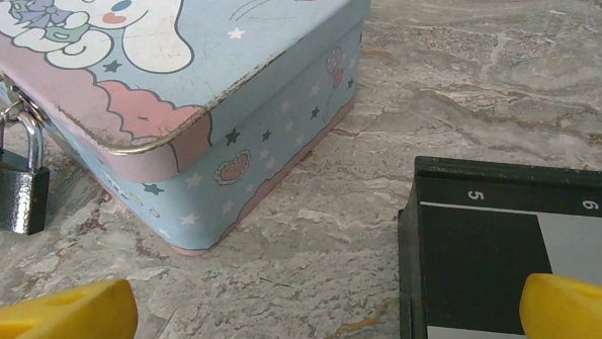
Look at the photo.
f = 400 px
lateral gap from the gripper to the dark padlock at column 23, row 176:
left 0.122 m
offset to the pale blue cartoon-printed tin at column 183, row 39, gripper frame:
left 0.050 m, up 0.047 m and forward 0.070 m
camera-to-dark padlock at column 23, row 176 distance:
0.157 m
